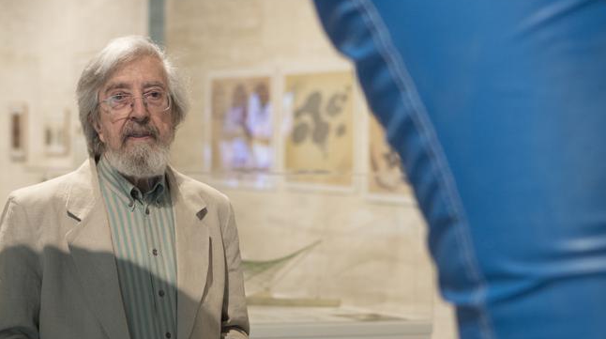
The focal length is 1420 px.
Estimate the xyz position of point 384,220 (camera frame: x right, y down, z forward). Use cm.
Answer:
(40, 25, 695)

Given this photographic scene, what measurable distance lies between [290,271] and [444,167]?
17.3ft

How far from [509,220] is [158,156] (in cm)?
184

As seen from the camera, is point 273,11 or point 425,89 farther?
point 273,11

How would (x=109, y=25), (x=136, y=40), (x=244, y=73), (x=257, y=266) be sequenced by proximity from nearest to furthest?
(x=136, y=40) < (x=257, y=266) < (x=244, y=73) < (x=109, y=25)

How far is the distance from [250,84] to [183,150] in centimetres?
148

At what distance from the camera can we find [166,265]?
3.33 metres

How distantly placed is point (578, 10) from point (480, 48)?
111 millimetres

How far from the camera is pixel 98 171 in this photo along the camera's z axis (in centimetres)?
337

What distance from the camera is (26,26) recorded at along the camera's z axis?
19526 millimetres

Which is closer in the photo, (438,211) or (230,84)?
(438,211)

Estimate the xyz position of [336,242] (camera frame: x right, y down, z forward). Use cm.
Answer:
(16, 35, 689)

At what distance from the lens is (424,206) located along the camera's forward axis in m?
1.65

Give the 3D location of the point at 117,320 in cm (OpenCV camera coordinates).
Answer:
(-42, 34, 320)

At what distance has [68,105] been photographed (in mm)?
18138

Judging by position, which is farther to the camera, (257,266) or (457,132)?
(257,266)

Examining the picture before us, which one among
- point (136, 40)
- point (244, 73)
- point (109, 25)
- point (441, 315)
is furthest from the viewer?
point (109, 25)

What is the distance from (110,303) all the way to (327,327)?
11.3 ft

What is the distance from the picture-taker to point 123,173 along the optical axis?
3311 mm

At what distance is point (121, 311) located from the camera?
320 cm

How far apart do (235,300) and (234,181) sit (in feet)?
14.7

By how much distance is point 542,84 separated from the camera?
4.99 feet

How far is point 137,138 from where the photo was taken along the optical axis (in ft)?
10.8
